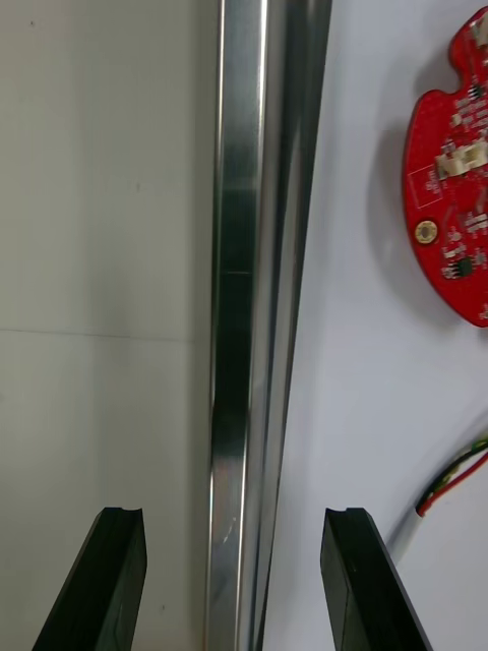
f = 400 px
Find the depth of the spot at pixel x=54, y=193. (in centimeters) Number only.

12.3

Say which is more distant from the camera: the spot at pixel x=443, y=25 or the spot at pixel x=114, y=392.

spot at pixel x=114, y=392

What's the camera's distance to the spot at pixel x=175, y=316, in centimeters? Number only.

13.2

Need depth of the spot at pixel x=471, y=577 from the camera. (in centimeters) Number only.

15.5

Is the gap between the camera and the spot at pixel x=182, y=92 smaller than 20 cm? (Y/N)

Y

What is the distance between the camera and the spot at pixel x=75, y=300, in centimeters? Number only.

13.2

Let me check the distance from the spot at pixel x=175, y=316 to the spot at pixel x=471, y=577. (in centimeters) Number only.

15.2

